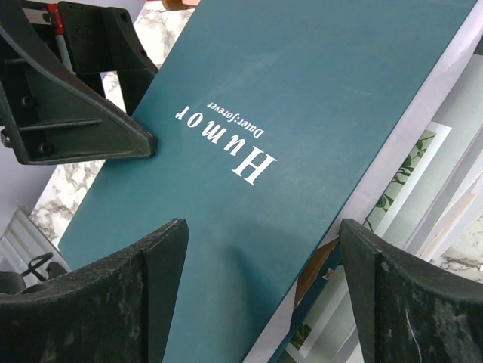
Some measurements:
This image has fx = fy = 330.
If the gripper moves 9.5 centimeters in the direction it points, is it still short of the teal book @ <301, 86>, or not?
No.

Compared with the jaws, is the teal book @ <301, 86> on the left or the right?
right

